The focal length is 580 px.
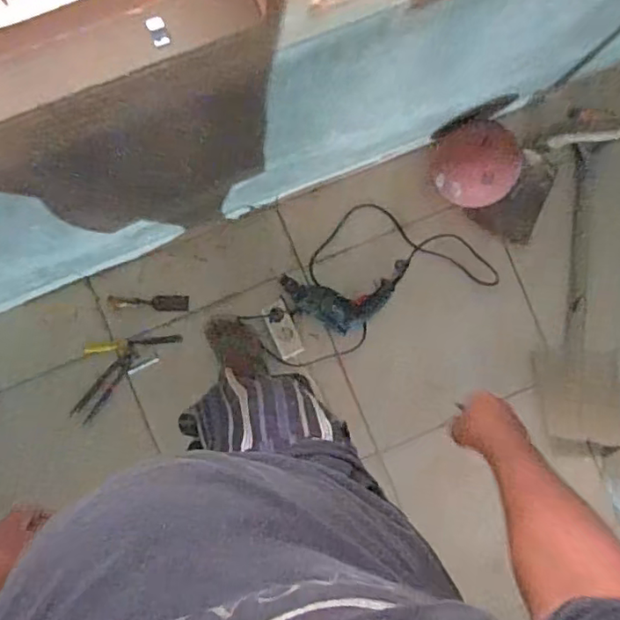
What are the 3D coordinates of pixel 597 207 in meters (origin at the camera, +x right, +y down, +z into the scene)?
(0.735, -0.262, 1.528)

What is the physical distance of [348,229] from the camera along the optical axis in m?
1.451

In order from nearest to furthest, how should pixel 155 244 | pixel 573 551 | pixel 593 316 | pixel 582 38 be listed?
pixel 573 551 < pixel 582 38 < pixel 155 244 < pixel 593 316

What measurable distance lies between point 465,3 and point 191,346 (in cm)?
94.2

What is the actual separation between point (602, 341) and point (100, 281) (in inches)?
50.42

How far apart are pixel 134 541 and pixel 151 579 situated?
4.0 centimetres

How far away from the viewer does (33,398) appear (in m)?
1.417

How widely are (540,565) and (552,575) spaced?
1.5cm

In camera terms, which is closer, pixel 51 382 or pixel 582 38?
pixel 582 38

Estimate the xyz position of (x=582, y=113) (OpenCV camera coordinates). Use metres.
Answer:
(0.705, -0.508, 1.556)

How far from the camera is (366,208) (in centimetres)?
145.4

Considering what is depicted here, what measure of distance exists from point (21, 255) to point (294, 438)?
0.790 meters

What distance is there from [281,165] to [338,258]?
0.371 meters

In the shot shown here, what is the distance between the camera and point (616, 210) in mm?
1511

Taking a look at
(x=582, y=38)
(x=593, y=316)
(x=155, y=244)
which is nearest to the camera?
(x=582, y=38)

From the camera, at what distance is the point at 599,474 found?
1.477 meters

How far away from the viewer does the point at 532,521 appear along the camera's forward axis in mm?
492

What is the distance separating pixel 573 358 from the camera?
1550 millimetres

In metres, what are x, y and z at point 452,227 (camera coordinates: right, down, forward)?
(0.357, -0.207, 1.484)

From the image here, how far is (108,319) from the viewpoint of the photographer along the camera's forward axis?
1.403m

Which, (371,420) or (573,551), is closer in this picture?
(573,551)

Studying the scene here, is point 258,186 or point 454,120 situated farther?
point 454,120

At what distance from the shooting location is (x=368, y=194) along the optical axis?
144.8cm
